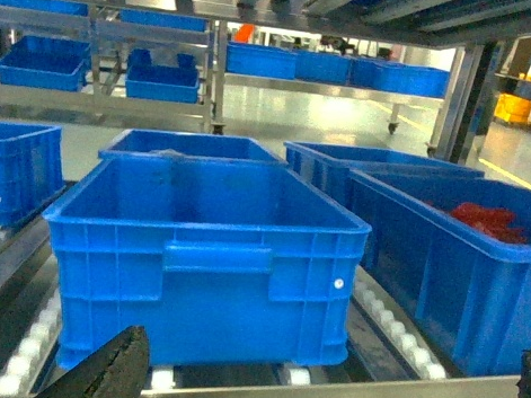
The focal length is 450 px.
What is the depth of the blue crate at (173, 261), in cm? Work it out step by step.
Real size ≈ 29.3 cm
Edge pixels: (58, 263), (358, 259)
Size in the image = √((358 - 58)² + (263 - 259)²) = 300 px
Distance = focal length · real size / size in the image = 450 · 29.3 / 300 = 44.0 cm
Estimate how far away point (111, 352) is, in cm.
9.0
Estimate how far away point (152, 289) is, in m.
0.44
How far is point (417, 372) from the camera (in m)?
0.56
